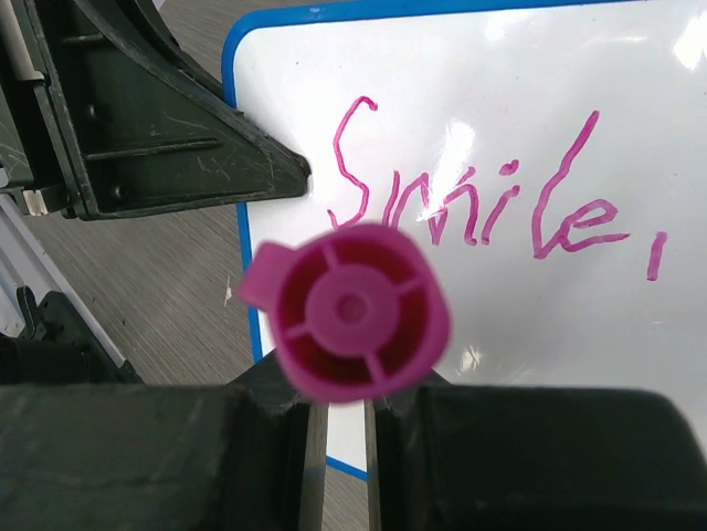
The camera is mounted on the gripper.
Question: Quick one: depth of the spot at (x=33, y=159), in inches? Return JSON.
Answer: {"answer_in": 5.9}

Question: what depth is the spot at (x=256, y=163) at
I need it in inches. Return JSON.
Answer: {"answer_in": 6.6}

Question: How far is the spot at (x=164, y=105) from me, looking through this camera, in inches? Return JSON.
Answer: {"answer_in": 6.3}

